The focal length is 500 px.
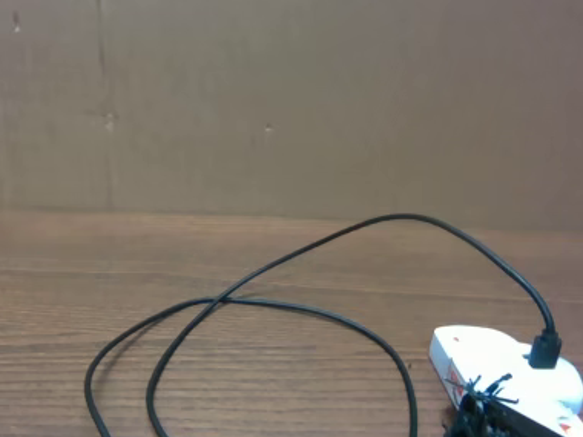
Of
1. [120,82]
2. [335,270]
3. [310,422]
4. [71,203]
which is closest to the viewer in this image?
[310,422]

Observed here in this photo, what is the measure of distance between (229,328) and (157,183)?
267mm

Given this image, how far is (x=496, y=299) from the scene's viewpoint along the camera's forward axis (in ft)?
1.655

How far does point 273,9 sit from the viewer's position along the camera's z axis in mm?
551

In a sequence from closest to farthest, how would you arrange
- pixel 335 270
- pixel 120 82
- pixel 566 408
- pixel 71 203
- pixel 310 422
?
1. pixel 566 408
2. pixel 310 422
3. pixel 335 270
4. pixel 120 82
5. pixel 71 203

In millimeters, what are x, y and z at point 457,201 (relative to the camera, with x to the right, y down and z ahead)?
(202, -20, 656)

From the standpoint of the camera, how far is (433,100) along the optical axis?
0.605m

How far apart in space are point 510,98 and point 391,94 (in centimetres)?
13.3

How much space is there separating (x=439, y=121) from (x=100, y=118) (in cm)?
40.1

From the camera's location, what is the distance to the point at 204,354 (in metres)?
0.384

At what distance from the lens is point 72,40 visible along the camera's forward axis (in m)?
0.542

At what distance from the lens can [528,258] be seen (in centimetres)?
59.3

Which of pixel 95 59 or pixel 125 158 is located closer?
pixel 95 59

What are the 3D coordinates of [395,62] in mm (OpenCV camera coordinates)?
(112, -174, 585)

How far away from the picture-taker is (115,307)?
42.9 centimetres

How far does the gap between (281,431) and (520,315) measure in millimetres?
269

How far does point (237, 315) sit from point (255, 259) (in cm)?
10.4

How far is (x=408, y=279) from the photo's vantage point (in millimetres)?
523

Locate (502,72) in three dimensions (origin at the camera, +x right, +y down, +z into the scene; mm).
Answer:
(230, -162, 600)

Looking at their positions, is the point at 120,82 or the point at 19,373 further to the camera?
the point at 120,82

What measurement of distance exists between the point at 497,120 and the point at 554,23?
11.0cm

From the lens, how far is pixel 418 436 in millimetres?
336
